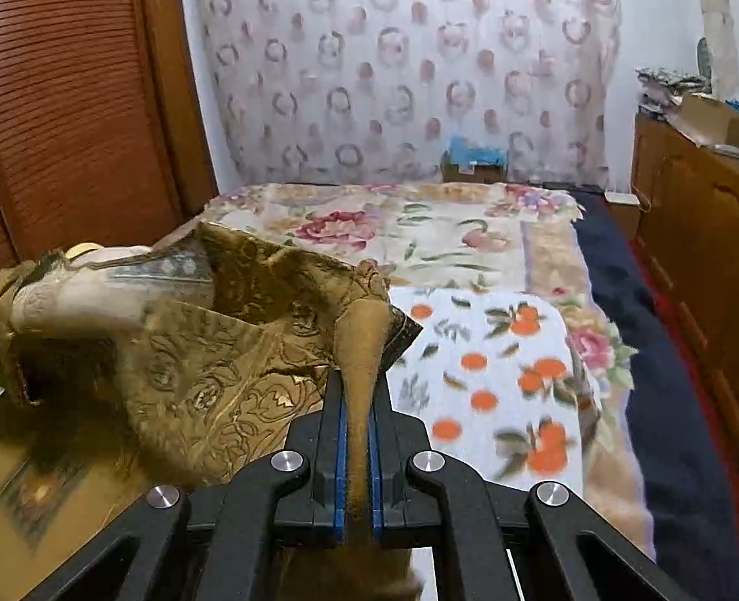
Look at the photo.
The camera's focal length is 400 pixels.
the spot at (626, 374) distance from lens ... 60.1 cm
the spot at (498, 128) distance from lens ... 182.1 cm
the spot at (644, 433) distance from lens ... 50.3 cm
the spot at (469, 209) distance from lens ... 117.8 cm
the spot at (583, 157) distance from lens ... 175.4 cm
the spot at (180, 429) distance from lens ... 12.7 cm
